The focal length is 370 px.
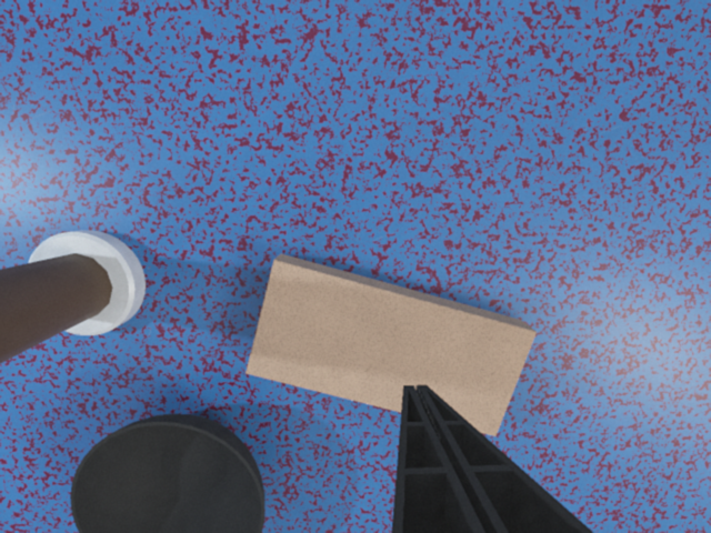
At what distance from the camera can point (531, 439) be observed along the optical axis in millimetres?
368

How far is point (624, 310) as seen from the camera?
0.344 metres

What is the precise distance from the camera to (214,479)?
36.6 centimetres

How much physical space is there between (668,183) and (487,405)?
24.8cm

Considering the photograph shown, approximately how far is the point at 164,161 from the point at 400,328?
0.242m

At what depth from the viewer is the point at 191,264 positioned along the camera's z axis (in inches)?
13.00

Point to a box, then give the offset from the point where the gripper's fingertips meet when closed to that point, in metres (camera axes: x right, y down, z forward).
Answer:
[386,342], offset (0.003, 0.011, 0.169)

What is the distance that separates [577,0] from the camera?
0.970ft

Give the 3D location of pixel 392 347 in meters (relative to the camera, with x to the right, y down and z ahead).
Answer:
(0.031, 0.068, 0.313)

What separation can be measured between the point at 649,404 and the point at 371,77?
0.401m

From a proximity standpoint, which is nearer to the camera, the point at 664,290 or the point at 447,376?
the point at 447,376

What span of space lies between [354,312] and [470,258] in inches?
4.55

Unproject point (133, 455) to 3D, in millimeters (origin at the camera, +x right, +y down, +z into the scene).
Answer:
(-207, 177, 349)

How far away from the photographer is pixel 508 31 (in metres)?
0.299

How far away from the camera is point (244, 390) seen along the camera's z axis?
1.160 ft

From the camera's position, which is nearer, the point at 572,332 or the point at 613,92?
the point at 613,92

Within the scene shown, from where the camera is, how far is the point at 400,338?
31.2cm

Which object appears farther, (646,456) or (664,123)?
(646,456)

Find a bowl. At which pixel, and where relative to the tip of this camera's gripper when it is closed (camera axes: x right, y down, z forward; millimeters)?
[169,480], offset (-205, 157, 222)
